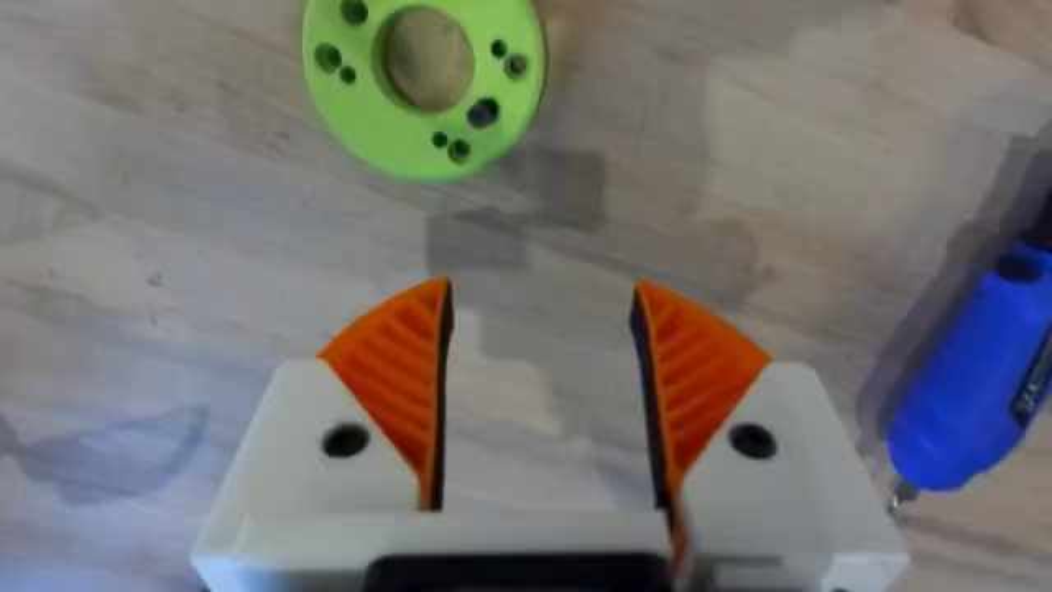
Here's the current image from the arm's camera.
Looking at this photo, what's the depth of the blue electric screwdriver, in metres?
Approximately 0.256 m.
